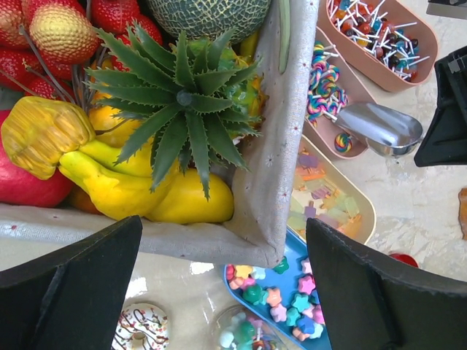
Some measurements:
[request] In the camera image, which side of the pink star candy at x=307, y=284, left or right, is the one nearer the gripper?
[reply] Left.
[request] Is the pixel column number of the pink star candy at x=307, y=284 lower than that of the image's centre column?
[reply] No.
